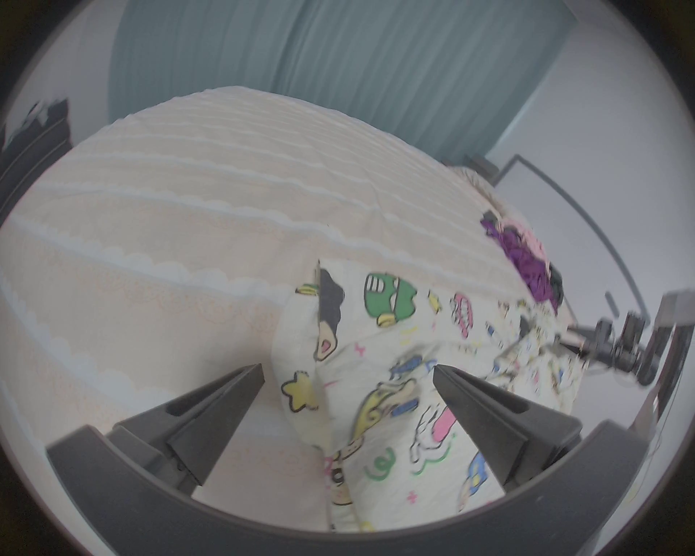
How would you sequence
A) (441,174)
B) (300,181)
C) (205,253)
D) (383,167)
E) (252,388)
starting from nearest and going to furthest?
(252,388) → (205,253) → (300,181) → (383,167) → (441,174)

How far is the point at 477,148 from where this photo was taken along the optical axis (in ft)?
4.238

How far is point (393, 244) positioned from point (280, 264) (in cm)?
13.4

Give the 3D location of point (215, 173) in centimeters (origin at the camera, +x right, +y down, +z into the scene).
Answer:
(-14.9, -11.9, 17.0)

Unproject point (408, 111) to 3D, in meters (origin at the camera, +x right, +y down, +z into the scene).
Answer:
(0.443, -1.189, 1.031)

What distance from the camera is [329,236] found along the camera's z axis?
0.576 ft

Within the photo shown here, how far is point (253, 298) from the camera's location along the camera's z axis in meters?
0.113

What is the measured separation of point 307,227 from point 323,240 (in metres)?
0.021

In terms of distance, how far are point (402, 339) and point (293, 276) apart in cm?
9.2

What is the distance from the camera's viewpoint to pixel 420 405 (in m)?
0.101

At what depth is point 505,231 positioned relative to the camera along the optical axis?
49.1 centimetres

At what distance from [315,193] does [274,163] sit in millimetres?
84

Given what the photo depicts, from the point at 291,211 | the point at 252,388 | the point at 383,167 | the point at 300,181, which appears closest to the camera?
the point at 252,388

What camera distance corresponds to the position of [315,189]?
0.722 feet

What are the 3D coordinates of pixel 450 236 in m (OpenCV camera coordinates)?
(0.192, -0.077, 0.317)

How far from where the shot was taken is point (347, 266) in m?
0.150

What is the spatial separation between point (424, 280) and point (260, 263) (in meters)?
0.165

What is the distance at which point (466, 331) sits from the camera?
6.96 inches

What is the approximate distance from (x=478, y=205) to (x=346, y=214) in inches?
31.40

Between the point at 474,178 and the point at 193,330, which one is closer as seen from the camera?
the point at 193,330

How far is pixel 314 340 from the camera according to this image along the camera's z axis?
114 millimetres

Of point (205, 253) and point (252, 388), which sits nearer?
point (252, 388)
